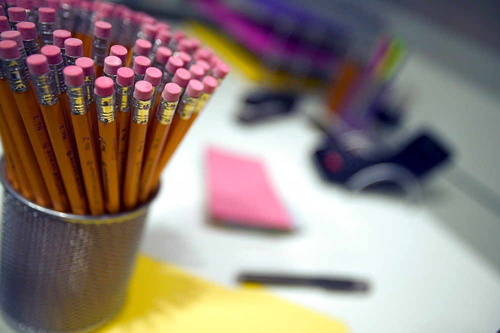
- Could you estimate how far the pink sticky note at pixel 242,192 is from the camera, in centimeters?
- Roughly 47.6 cm from the viewpoint.
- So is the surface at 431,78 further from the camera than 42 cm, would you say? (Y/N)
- Y
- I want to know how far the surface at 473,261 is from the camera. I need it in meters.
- Looks like 0.480 m.
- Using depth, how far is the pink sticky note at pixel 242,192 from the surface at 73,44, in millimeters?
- approx 252 mm
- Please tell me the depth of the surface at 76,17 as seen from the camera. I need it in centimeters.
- The camera is 31.0 cm from the surface at 76,17.
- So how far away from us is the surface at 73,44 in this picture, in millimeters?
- It's about 257 mm away.
